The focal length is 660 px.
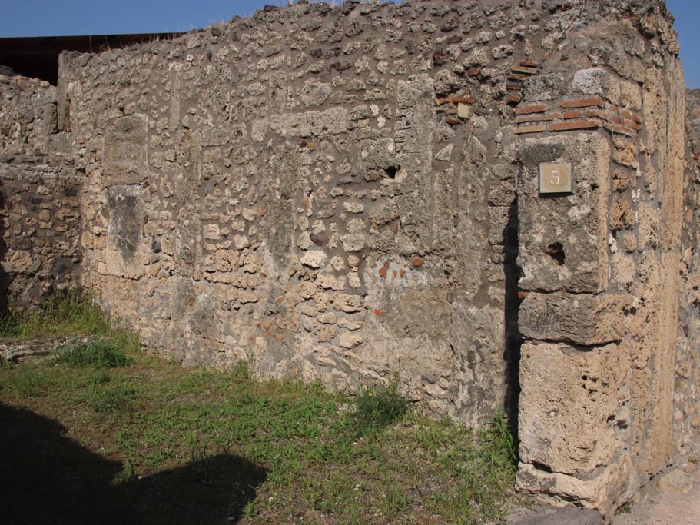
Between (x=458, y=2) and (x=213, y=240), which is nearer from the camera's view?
(x=458, y=2)

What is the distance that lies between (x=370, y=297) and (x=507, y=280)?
1.21m

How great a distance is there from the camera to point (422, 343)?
488 centimetres

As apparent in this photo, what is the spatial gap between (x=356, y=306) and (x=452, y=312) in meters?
0.90

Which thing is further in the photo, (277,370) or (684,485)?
(277,370)

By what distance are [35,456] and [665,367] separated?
4190 mm

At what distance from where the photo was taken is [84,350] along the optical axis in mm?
6624

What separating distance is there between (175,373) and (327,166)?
2.56 m

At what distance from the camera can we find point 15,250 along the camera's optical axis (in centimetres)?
746

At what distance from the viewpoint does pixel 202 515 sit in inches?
144

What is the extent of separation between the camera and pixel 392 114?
5.06 metres

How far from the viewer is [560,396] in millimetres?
3614

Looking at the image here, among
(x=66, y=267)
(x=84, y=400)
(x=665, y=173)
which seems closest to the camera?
(x=665, y=173)

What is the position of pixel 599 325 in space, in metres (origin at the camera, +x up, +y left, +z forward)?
(-0.34, -1.33, 3.52)

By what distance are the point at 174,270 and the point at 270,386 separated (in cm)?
184

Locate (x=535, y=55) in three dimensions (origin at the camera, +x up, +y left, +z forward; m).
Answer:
(1.38, -1.24, 4.39)

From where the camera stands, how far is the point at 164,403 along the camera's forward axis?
5414 mm

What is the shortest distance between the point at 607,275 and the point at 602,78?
1.07 m

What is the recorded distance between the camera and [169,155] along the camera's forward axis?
6.82 m

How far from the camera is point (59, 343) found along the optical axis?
22.6 feet

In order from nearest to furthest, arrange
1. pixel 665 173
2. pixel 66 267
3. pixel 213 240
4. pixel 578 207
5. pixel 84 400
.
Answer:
1. pixel 578 207
2. pixel 665 173
3. pixel 84 400
4. pixel 213 240
5. pixel 66 267

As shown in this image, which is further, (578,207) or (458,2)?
(458,2)

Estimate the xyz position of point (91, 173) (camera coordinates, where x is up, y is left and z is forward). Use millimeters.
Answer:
(1071, 3102, 7871)
